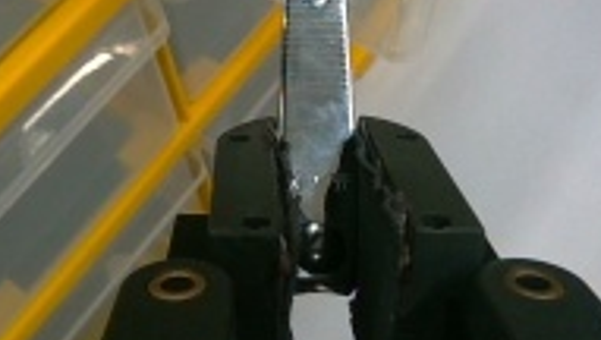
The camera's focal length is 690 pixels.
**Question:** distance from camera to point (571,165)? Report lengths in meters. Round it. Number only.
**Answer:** 0.40

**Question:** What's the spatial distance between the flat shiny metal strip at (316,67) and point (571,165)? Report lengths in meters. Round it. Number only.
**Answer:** 0.35

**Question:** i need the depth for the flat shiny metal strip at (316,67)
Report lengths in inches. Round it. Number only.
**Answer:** 4

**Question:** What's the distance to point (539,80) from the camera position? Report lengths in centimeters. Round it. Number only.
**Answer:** 43

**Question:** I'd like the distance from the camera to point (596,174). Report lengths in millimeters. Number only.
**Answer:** 398

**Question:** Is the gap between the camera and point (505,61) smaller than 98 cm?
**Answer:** yes

